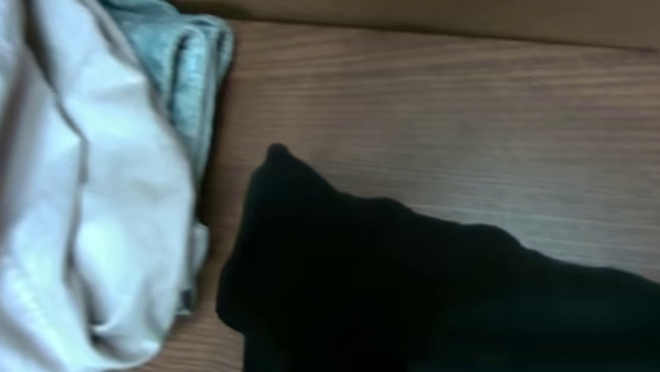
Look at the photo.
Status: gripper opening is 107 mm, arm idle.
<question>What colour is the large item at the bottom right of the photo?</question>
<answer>Black</answer>
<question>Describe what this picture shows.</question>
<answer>A blurry view of a black cloth-like item on a brown wood-grain surface, with a whitish cloth and a folded light blue cloth at the left.</answer>
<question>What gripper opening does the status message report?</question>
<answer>The reported gripper opening is 107 mm.</answer>
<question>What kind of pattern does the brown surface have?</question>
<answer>Wood grain</answer>
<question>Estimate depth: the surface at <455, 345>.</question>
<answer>Looks like 28.5 centimetres.</answer>
